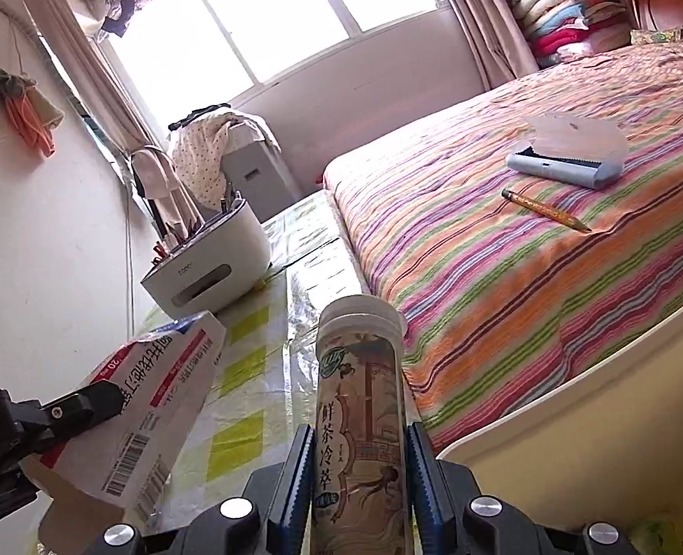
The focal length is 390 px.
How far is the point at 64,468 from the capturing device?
122mm

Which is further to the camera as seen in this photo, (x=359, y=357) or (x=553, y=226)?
(x=553, y=226)

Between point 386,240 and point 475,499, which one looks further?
point 386,240

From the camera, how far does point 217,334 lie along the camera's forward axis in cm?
22.6

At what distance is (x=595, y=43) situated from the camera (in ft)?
5.415

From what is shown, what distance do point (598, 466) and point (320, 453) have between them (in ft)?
0.551

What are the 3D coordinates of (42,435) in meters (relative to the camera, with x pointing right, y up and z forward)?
(-0.122, -0.057, 0.115)

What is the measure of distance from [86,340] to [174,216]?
3.050 ft

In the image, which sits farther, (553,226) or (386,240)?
(386,240)

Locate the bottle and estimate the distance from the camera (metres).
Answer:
[361, 463], 0.097 metres

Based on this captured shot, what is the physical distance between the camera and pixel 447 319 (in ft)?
0.988

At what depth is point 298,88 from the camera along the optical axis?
98.25 inches

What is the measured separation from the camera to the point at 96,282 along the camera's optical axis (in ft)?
3.667

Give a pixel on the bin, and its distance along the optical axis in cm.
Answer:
(648, 449), 16.3 cm

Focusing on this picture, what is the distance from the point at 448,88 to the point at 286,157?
1.257 metres

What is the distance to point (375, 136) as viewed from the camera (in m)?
2.636

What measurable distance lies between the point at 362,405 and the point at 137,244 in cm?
161.8

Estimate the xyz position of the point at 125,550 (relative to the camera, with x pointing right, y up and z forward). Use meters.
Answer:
(-0.045, -0.052, 0.056)

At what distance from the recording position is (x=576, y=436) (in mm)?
162
